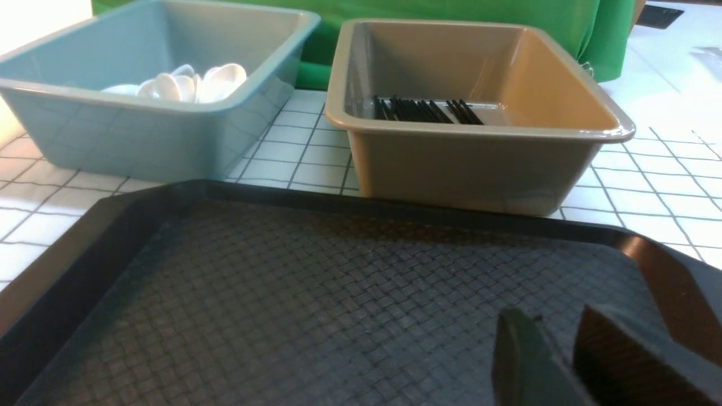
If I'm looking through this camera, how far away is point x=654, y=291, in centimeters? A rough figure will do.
35 cm
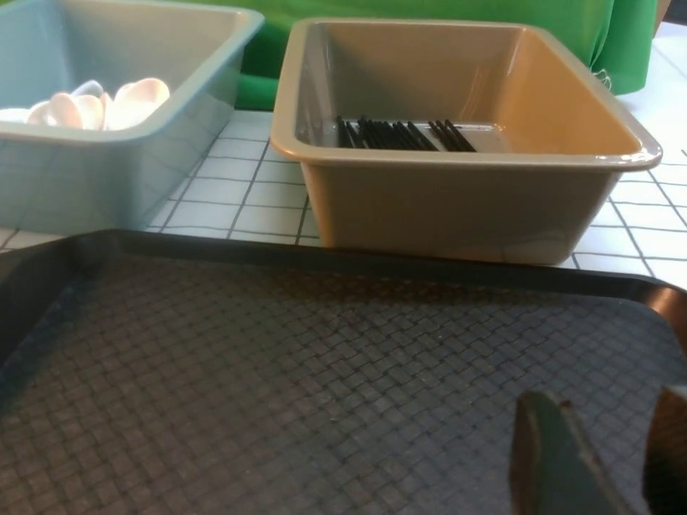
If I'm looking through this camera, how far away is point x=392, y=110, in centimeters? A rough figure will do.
64 cm
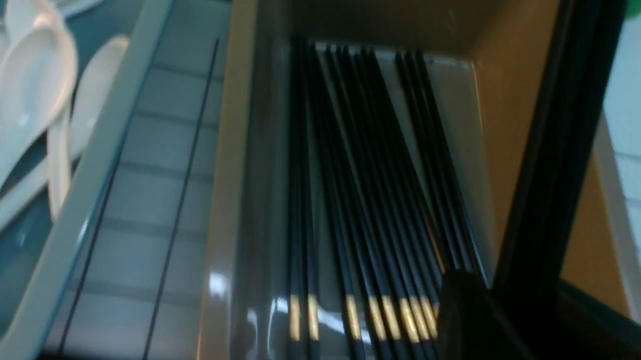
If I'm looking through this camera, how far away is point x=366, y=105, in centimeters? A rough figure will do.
35 cm
